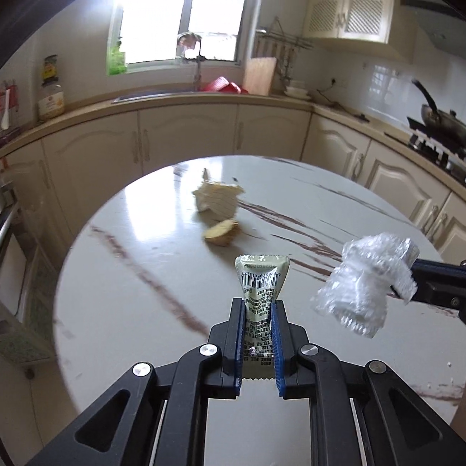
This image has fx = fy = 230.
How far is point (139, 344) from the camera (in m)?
0.18
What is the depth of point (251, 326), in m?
0.11
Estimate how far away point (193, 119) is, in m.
0.84
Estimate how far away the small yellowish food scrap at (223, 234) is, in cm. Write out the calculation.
Real size ~ 3.1 cm
Edges: (217, 224), (228, 244)
Size in the image = sqrt((228 - 217)**2 + (244 - 224)**2) = 23 px
Depth = focal length * real size / size in the image = 230 * 3.1 / 23 = 31.0 cm
